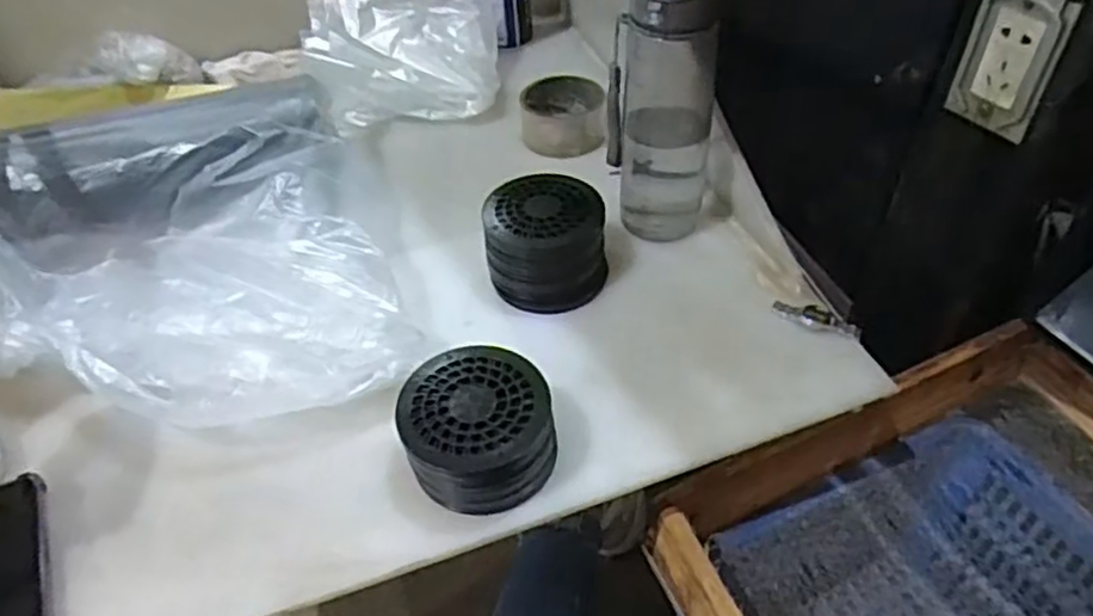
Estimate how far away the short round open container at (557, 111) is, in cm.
79.9
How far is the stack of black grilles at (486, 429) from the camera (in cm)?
51.5
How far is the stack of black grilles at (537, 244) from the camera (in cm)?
64.4
